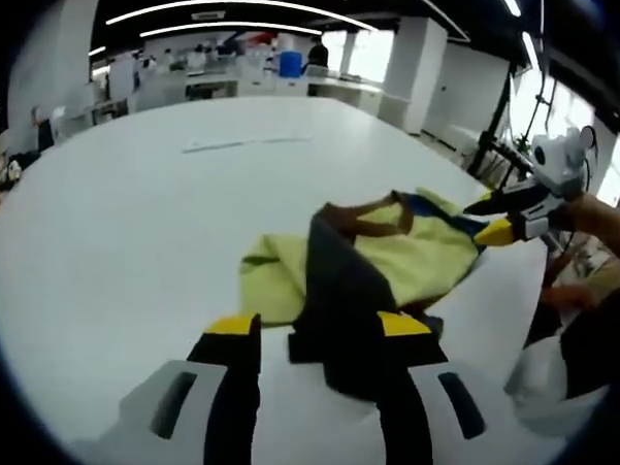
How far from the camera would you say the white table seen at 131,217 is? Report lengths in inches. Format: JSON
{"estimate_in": 8.7}
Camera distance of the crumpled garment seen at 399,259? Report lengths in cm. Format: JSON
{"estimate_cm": 21.0}
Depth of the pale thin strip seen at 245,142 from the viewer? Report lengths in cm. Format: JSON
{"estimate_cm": 41.9}
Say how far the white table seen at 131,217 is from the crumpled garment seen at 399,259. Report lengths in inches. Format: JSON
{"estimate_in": 13.1}
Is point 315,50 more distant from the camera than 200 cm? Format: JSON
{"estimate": true}
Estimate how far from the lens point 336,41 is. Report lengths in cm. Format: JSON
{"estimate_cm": 410.0}
